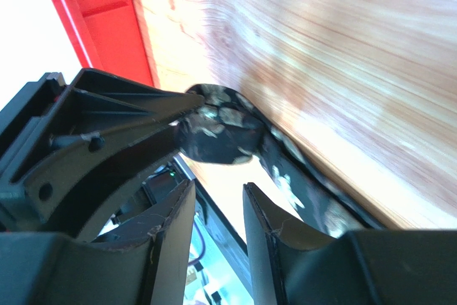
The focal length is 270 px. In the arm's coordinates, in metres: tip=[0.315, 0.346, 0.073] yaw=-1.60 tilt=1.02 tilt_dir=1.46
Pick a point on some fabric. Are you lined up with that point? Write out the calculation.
Fabric: at (227, 132)
Going straight down, the gripper lands at: (297, 142)
Offset right in the image ≈ -0.029 m
Offset up in the image ≈ 0.001 m
Image right, in the arm's axes = (cos(yaw), sin(yaw)) = (cos(-1.60), sin(-1.60)) = (-0.029, -1.000)
Image up, in the arm's axes = (-sin(yaw), cos(yaw)) = (1.000, -0.029)
Move = offset right * image right + offset up * image up = -0.029 * (-0.029, -1.000) + 0.001 * (1.000, -0.029) = (0.002, 0.029) m
Target = tip + move = (0.315, 0.346) + (0.002, 0.029) = (0.317, 0.375) m
Length of the move = sqrt(0.002^2 + 0.029^2) = 0.029 m
Lined up (within 0.02 m)? 0.029 >= 0.02, so no
